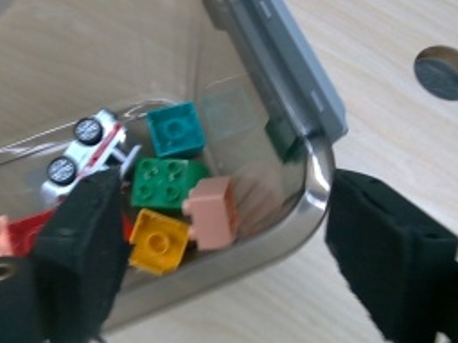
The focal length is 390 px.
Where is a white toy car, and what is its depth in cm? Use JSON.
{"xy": [97, 130], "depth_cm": 22.8}
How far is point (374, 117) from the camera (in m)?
0.287
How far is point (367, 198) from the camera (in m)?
0.085
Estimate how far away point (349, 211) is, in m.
0.090
